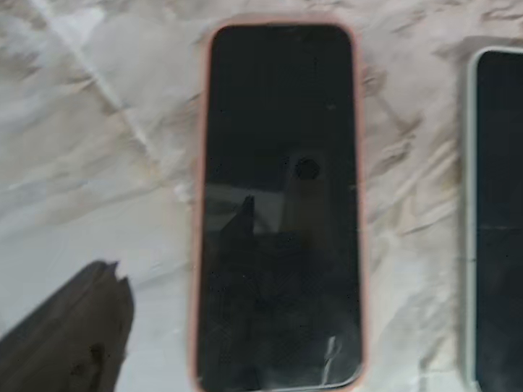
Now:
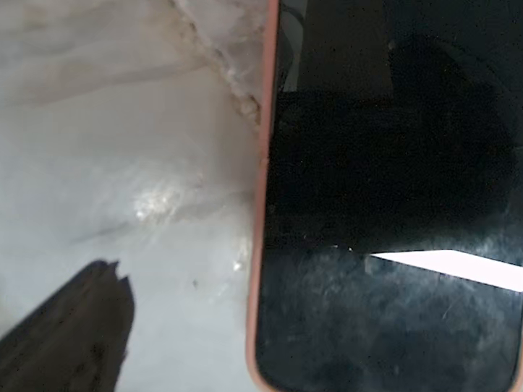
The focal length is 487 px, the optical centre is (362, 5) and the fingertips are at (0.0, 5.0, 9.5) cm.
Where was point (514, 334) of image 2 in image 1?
[357, 330]
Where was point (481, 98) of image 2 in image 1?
[320, 181]
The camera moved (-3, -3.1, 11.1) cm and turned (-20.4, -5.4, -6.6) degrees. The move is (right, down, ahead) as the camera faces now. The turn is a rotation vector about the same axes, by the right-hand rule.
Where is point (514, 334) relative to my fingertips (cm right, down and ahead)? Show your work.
Same point in image 1: (357, 330)
Lens distortion: small
Without the rotation = (357, 330) rotated by (20.4, 5.4, 6.6) degrees = (378, 121)
Parallax in y = 121 - 334 = -213 px
Pixels from centre = 121 - 5 = 116 px
Depth = (focal length * move down - pixels from centre * move ahead) / parallax = (487 * (-3.1) - 116 * 11.1) / (-213) = (-1509.7 - 1287.6) / (-213) = -2797.3 / (-213) = 13.1 cm
Right of the camera ≈ 4.1 cm
Down from the camera ≈ 8.3 cm
From the fingertips = (right, down, depth) - fingertips = (4.1, 8.3, 13.1) - (0.0, 5.0, 9.5) = (4.1, 3.3, 3.6) cm
Would closing now pinch that exact spot? no
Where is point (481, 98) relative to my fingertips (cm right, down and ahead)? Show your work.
Same point in image 1: (320, 181)
Lens distortion: small
Without the rotation = (320, 181) rotated by (20.4, 5.4, 6.6) degrees = (358, -3)
Parallax in x = 358 - 481 = -123 px
Pixels from centre = 358 - 362 = -4 px
Depth = (focal length * move right - pixels from centre * move ahead) / parallax = (487 * (-3) - (-4) * 11.1) / (-123) = (-1461 - (-44.4)) / (-123) = -1416.6 / (-123) = 11.5 cm
Right of the camera ≈ 2.8 cm
Down from the camera ≈ 2.0 cm
From the fingertips = (right, down, depth) - fingertips = (2.8, 2.0, 11.5) - (0.0, 5.0, 9.5) = (2.8, -3.0, 2.0) cm
Would closing now pinch that exact spot? no
